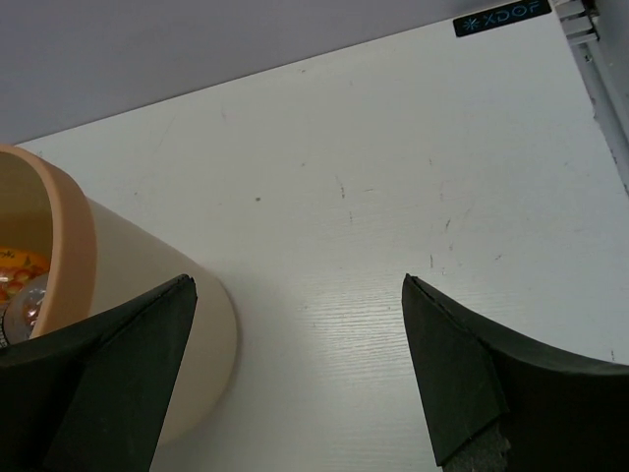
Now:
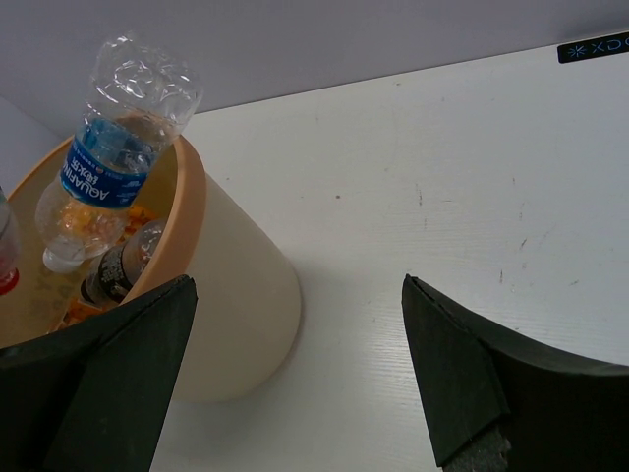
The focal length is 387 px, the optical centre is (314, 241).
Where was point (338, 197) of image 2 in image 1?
[258, 199]
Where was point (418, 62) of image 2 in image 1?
[320, 46]
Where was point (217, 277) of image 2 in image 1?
hidden
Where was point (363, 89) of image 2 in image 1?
[267, 80]
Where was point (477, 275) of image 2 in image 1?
[408, 263]
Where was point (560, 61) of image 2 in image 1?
[457, 35]
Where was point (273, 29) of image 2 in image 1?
[157, 22]
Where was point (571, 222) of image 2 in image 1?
[488, 197]
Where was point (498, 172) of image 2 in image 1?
[414, 154]
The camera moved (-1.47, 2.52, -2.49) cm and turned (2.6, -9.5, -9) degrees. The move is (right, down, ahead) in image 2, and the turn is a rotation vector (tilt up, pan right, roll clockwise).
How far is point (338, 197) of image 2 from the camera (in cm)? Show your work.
In image 1: (258, 199)
Lens distortion: small
Corrected for the turn = (258, 199) rotated by (-2.6, 9.5, 9) degrees = (328, 214)
Parallax in y = 214 - 197 = 17 px
Pixels from centre = 214 - 241 = -27 px
Depth = (focal length × move down - pixels from centre × move ahead) / parallax = (387 × 2.52 - (-27) × (-2.49)) / 17 = (975.24 - 67.23) / 17 = 908.01 / 17 = 53.4 cm
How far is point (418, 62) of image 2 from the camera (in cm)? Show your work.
In image 1: (320, 46)
Lens distortion: small
Corrected for the turn = (320, 46) rotated by (-2.6, 9.5, 9) degrees = (413, 72)
Parallax in y = 72 - 62 = 10 px
Pixels from centre = 72 - 241 = -169 px
Depth = (focal length × move down - pixels from centre × move ahead) / parallax = (387 × 2.52 - (-169) × (-2.49)) / 10 = (975.24 - 420.81) / 10 = 554.43 / 10 = 55.4 cm
